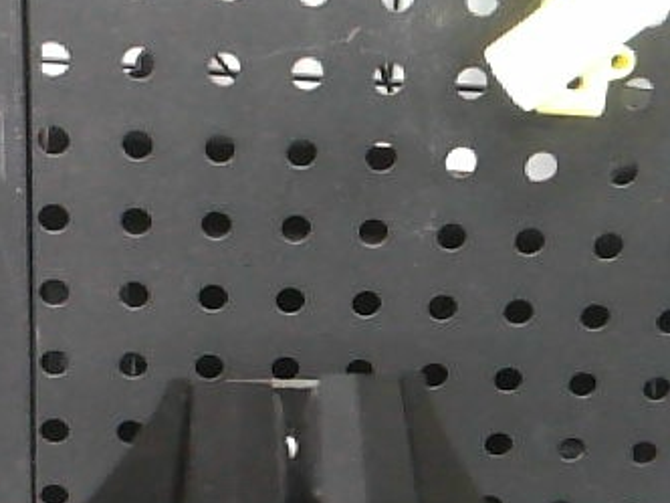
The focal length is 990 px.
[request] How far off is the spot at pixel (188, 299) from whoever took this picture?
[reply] 19.6 centimetres
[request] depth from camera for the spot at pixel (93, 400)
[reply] 20.3 centimetres
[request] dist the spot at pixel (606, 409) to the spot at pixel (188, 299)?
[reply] 8.8 centimetres
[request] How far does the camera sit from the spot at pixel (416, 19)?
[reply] 17.8 centimetres
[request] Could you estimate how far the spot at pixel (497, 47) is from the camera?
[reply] 17.6 centimetres
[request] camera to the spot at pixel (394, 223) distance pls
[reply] 19.3 centimetres
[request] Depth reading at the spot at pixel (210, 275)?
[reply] 19.4 centimetres
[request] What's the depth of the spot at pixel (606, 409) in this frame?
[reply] 20.8 centimetres
